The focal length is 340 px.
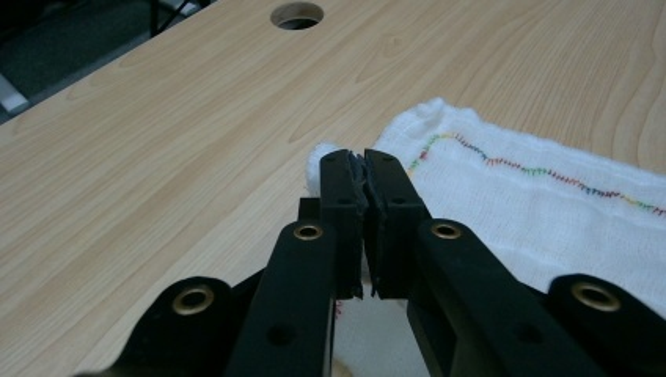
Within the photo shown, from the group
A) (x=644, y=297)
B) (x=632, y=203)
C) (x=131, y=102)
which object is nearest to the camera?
(x=644, y=297)

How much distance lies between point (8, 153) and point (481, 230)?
12.11 inches

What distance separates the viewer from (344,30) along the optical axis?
0.300 meters

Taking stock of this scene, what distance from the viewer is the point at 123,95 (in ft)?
0.855

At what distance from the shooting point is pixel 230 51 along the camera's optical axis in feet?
0.945

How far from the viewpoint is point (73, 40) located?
1.499 meters

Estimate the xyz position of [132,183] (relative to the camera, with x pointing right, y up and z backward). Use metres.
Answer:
(-0.125, 0.004, -0.212)

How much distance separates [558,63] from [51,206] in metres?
0.369

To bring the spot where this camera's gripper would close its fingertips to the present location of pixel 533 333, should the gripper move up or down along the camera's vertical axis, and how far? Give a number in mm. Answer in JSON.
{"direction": "down", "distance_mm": 20}

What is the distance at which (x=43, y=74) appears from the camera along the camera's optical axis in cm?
136.5

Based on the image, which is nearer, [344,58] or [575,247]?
[575,247]

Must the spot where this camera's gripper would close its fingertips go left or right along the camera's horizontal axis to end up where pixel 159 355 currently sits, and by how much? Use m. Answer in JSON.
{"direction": "left", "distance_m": 0.036}

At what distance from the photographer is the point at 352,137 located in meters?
0.227

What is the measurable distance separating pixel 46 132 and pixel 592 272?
35.1cm

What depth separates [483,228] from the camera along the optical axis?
0.186 metres

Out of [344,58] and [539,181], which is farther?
[344,58]

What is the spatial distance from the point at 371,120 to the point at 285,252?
7.16 inches

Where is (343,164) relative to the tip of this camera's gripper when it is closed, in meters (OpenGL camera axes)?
(-0.007, 0.009, 0.011)

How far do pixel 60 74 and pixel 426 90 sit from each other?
5.439ft

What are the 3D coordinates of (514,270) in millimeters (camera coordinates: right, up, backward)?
(92, -42, -172)

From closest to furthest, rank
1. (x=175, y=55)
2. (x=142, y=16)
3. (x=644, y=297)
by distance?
(x=644, y=297) < (x=175, y=55) < (x=142, y=16)

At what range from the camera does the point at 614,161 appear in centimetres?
21.0

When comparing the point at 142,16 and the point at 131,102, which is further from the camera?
the point at 142,16

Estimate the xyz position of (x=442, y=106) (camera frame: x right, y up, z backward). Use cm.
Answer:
(7.7, 5.9, -24.1)

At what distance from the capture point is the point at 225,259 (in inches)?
7.12

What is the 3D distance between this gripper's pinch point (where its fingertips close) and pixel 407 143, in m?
0.122
